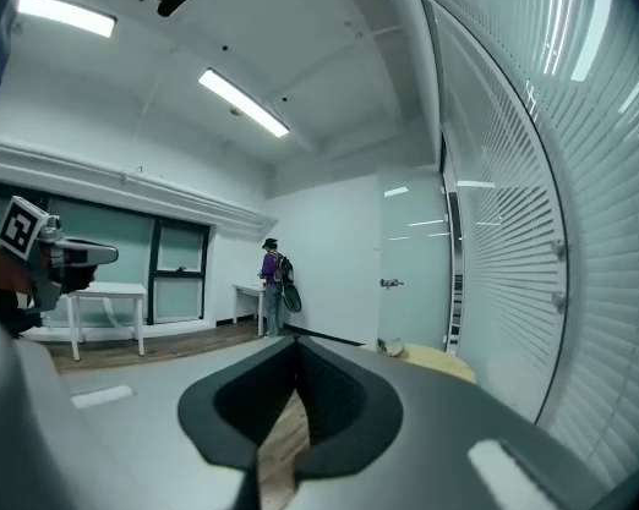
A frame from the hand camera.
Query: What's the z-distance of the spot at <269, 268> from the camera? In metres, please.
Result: 2.64 metres.
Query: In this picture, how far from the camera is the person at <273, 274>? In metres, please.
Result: 2.65 metres.
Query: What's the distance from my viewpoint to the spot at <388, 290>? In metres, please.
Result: 1.83 metres.
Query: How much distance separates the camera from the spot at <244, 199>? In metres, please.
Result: 3.16 metres.
